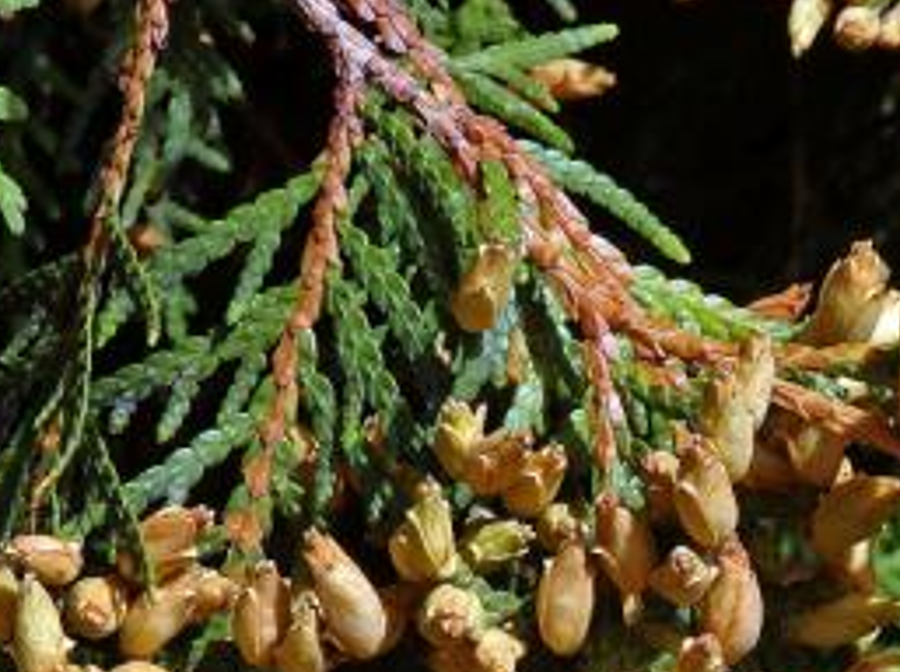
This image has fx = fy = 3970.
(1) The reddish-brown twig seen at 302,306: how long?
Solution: 0.04 m
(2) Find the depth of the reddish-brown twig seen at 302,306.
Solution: 0.29 m
